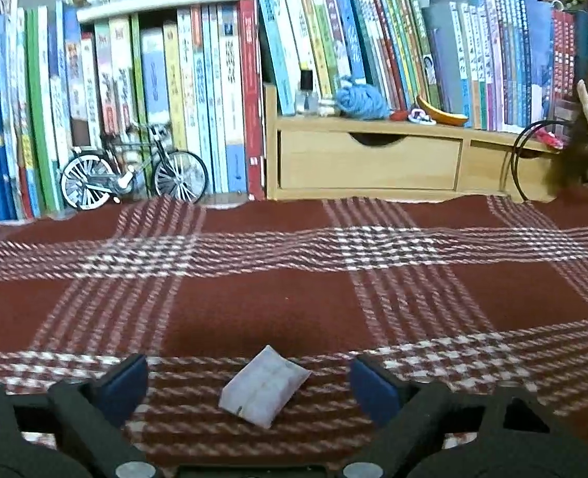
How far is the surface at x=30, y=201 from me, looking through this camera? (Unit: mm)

396 mm

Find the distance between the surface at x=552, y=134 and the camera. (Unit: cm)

46.7 cm

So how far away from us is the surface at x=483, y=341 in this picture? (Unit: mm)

212 mm

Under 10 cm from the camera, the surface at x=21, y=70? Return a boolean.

false

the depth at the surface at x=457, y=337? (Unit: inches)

8.5 in

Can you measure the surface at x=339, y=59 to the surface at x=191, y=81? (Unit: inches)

7.4 in

